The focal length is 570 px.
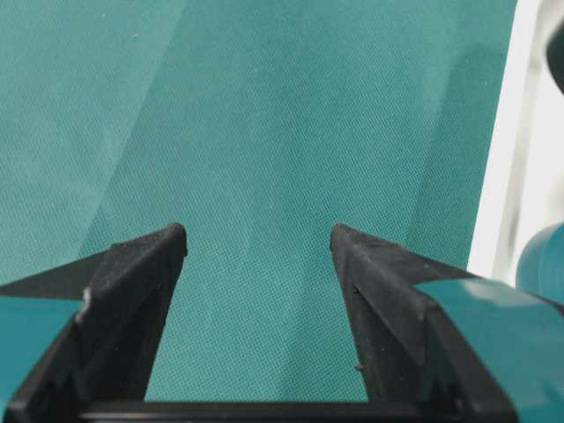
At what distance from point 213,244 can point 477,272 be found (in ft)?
0.37

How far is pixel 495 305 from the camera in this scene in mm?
90

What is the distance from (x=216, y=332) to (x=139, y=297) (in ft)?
0.42

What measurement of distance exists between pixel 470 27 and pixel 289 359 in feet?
0.68

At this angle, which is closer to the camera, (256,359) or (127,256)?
(127,256)

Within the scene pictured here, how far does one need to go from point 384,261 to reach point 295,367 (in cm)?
14.5

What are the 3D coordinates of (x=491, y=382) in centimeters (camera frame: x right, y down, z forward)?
(2.9, 2.2, 7.8)

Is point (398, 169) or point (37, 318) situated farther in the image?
point (398, 169)

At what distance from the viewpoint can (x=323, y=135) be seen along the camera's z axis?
0.921 ft

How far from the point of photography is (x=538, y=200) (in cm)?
29.4

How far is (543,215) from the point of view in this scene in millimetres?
292

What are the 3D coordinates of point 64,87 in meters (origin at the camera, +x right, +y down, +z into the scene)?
(-0.097, -0.060, 0.260)

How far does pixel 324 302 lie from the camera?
259 mm

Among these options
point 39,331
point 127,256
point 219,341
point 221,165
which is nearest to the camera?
point 39,331

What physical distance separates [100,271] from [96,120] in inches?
6.60

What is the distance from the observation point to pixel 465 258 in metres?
0.28

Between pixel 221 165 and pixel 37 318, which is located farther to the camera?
pixel 221 165

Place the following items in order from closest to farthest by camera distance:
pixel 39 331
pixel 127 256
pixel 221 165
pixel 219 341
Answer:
pixel 39 331 → pixel 127 256 → pixel 219 341 → pixel 221 165

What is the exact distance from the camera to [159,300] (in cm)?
13.8

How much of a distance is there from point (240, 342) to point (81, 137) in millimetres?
115

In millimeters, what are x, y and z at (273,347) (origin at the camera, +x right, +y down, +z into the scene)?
(-2, 55, 249)

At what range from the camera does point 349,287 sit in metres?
0.15

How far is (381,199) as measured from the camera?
27.8cm
